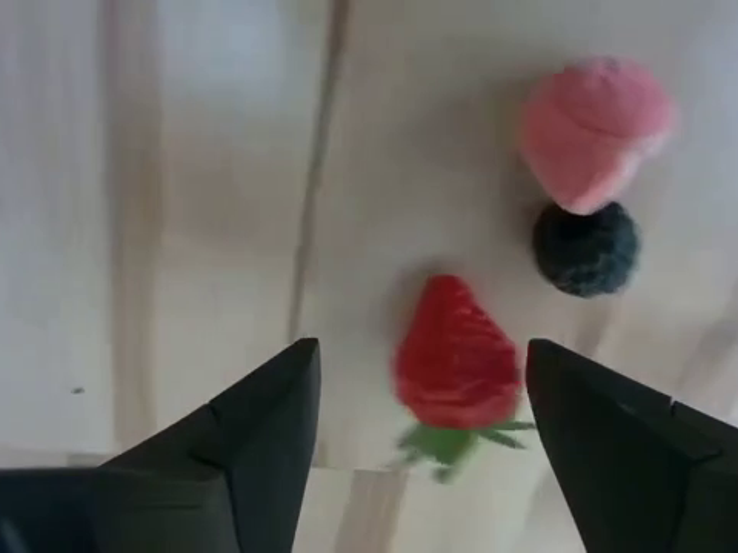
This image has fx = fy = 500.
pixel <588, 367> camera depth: 9cm
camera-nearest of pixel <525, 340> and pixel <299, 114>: Pixel <299, 114>
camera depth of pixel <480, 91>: 11cm
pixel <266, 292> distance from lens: 13cm
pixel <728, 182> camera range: 12cm
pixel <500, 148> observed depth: 11cm
